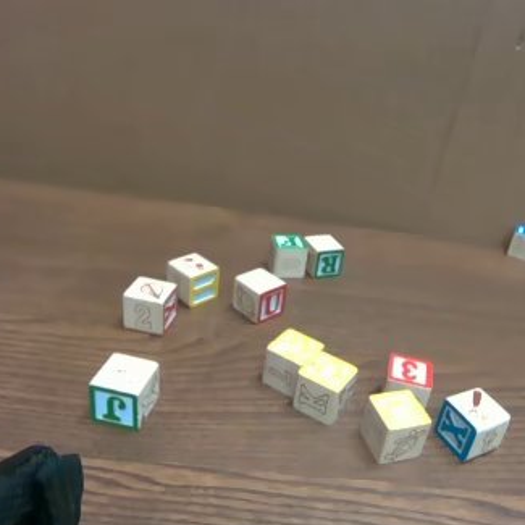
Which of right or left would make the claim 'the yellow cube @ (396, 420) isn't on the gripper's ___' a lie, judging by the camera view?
right

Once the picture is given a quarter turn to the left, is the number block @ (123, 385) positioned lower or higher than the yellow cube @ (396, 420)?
lower

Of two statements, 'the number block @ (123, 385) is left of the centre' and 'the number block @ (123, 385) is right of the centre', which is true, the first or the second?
the first

